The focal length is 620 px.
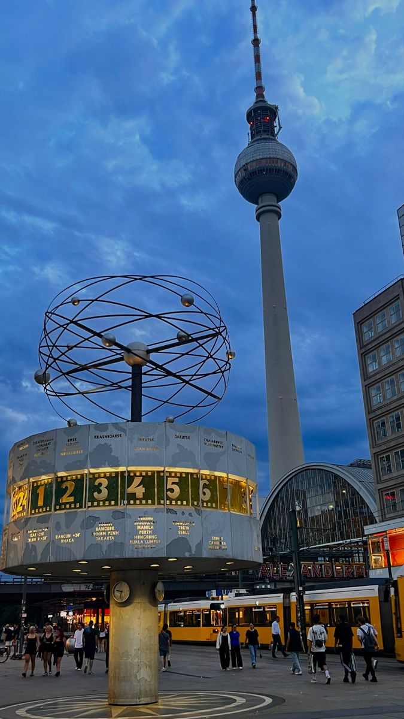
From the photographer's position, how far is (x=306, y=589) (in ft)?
120

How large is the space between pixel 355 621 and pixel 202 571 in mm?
13214

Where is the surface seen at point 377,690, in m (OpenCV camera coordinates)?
(5.12, 9.63, 17.94)

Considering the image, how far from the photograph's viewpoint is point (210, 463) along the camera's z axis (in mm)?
17750

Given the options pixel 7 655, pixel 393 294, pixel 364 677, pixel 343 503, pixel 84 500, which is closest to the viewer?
pixel 84 500

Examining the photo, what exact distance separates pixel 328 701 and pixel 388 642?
15.9 m

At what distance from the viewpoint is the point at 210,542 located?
1694 cm

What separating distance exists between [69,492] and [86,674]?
13189 mm

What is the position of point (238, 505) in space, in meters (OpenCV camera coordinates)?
(1.08, 4.35, 18.30)

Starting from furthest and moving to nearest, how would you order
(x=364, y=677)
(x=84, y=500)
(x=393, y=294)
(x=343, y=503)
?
(x=343, y=503) → (x=393, y=294) → (x=364, y=677) → (x=84, y=500)

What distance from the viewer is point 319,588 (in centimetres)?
3531

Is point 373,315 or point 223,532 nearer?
point 223,532

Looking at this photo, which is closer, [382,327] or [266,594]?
[266,594]

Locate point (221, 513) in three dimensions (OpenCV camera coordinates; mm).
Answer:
(560, 4373, 17484)

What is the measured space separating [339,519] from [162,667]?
51601 mm

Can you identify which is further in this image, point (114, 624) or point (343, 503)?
point (343, 503)

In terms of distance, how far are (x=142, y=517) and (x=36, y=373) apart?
5.59m

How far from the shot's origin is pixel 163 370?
1956 centimetres

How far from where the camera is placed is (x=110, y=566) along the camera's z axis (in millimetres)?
17984

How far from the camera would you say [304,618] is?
34.4m

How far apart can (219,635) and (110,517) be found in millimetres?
12766

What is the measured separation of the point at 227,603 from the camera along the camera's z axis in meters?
41.2

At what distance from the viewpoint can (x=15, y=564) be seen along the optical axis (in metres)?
17.2
